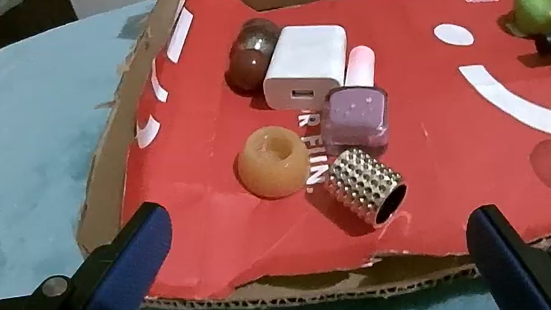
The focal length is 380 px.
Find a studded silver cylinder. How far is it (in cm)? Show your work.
Position in the image: (364, 188)
Endpoints: (334, 161), (396, 208)
Apparent size = √((396 - 334)² + (208 - 161)²) = 78 px
Real size ≈ 3.5 cm
Distance from the camera = focal length × real size / apparent size = 380 × 3.5 / 78 = 17.1 cm
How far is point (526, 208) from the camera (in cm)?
15.9
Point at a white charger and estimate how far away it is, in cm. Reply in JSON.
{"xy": [305, 66], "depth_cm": 21.6}
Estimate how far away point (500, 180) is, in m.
0.173
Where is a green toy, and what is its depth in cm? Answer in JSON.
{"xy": [536, 8], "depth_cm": 25.3}
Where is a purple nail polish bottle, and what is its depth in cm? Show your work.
Position in the image: (357, 112)
Endpoints: (327, 98), (387, 98)
Apparent size = 387 - 327 = 60 px
Real size ≈ 3.2 cm
Distance from the camera = focal length × real size / apparent size = 380 × 3.2 / 60 = 20.3 cm
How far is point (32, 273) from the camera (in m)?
0.150
